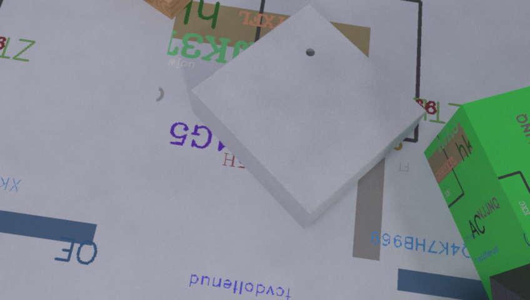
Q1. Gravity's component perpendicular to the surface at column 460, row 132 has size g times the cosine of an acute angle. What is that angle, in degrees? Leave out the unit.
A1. 90

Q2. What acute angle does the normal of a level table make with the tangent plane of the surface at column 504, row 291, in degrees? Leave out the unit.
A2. 0

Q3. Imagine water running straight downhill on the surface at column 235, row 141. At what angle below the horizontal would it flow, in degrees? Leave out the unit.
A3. 89

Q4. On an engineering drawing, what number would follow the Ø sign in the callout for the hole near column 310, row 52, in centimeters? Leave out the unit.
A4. 0.4

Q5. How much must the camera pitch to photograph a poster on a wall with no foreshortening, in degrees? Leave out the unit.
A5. 66

